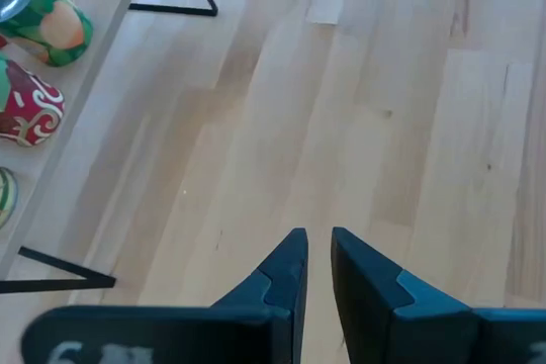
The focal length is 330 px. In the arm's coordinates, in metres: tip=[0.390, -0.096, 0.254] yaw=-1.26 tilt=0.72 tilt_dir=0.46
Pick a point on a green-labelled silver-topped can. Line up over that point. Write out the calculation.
Green-labelled silver-topped can: pixel (46, 25)
Going straight down, the gripper lands at: (328, 289)
Gap right in the image ≈ -0.226 m
Gap up in the image ≈ 0.203 m
Image right, in the arm's axes = (cos(yaw), sin(yaw)) = (cos(-1.26), sin(-1.26)) = (0.306, -0.952)
Image up, in the arm's axes = (-sin(yaw), cos(yaw)) = (0.952, 0.306)
Move = gap right × image right + gap up × image up = -0.226 × (0.306, -0.952) + 0.203 × (0.952, 0.306) = (0.124, 0.277) m
New position = tip + move = (0.390, -0.096) + (0.124, 0.277) = (0.514, 0.181) m
Length of the move = √(0.124² + 0.277²) = 0.303 m
Already lined up (within 0.02 m)? 0.303 ≥ 0.02, so no
